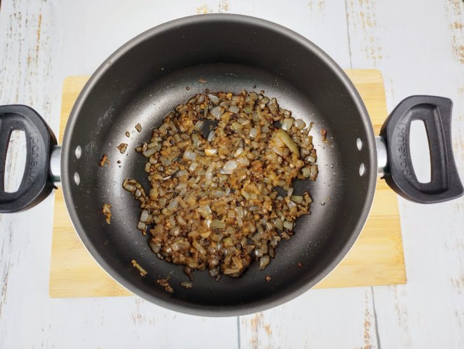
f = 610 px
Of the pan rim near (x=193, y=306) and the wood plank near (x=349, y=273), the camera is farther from the wood plank.
